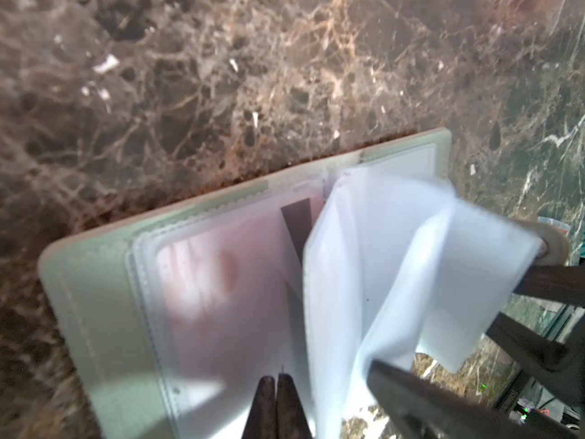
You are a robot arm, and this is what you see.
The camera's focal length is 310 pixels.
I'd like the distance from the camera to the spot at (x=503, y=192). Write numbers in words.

Twenty-two centimetres.

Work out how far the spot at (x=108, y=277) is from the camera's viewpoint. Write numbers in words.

Seven centimetres.

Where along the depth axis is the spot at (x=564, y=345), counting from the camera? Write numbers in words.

Fifteen centimetres.

